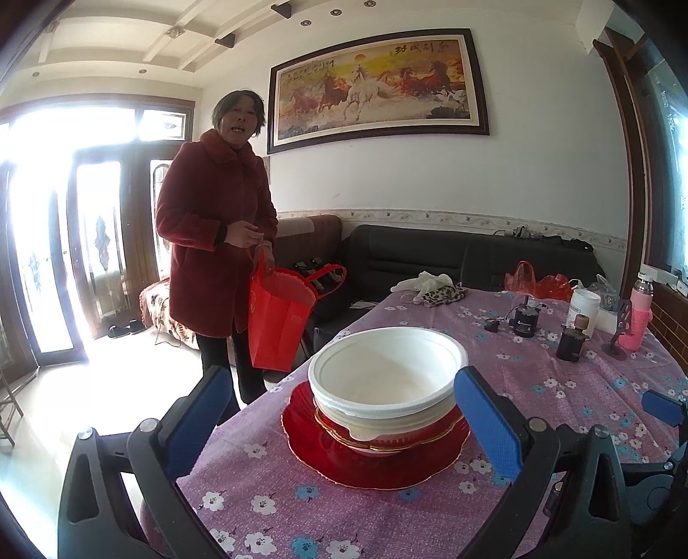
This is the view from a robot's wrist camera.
the spot at (x=503, y=210) camera range: 1.53 metres.
the red plate @ (x=374, y=469) observed depth: 0.20 metres.
the spot at (x=357, y=112) camera depth: 1.75 metres.
the red tote bag @ (x=277, y=318) z-depth: 0.85 metres.
